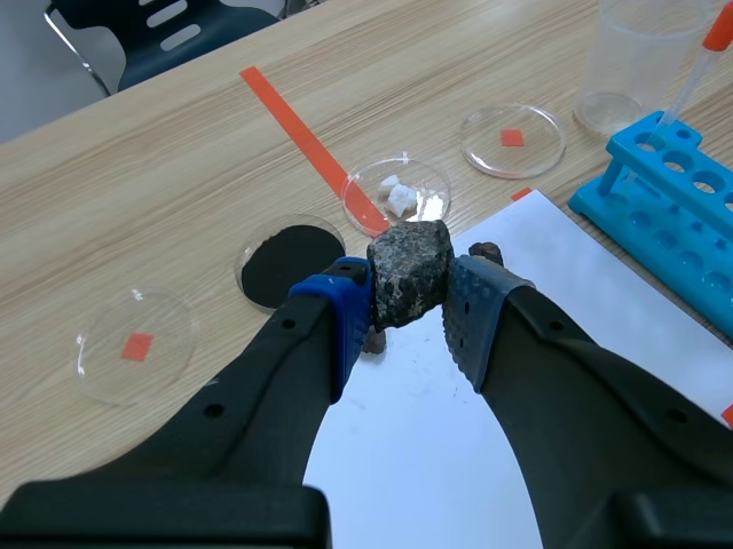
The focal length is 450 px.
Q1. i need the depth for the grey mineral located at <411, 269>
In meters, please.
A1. Approx. 0.132 m

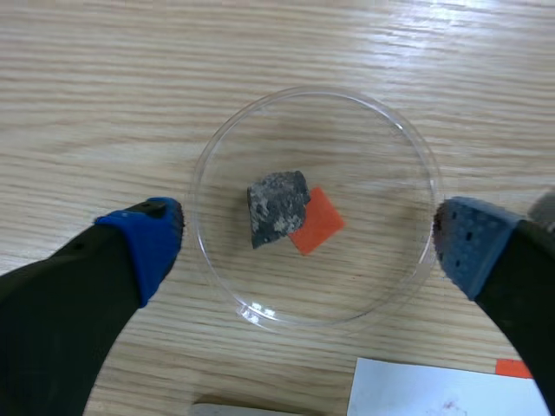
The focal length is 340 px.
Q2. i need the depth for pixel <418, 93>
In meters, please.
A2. Approx. 0.122 m

